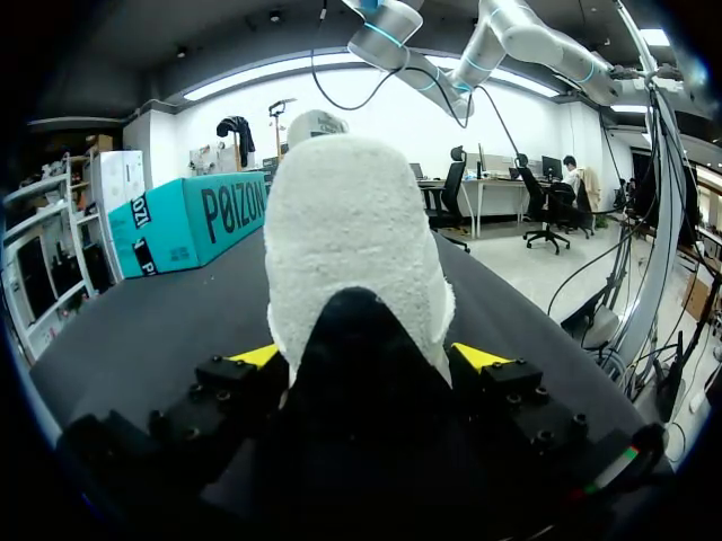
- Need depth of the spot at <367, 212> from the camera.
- 5.8 cm
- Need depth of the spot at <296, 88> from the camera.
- 254.5 cm
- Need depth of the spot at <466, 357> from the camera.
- 8.7 cm
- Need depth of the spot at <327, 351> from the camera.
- 6.1 cm
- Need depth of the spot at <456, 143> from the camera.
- 295.6 cm
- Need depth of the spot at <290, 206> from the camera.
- 6.0 cm
